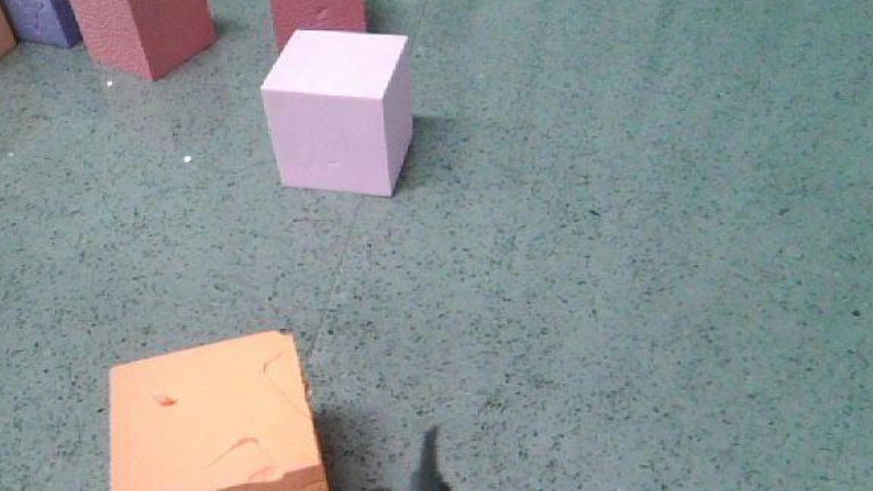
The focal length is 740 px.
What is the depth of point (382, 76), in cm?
37.3
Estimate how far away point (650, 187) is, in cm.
40.1
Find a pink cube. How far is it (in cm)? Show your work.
Location: (143, 35)
Opposite edges: (84, 37), (214, 37)
Size in pixels = 214 - 84 = 130 px
True size ~ 8.4 cm
Depth = focal length * true size / size in pixels = 740 * 8.4 / 130 = 47.8 cm
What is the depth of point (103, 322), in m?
0.355
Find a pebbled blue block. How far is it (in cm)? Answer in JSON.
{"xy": [41, 17], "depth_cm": 51.7}
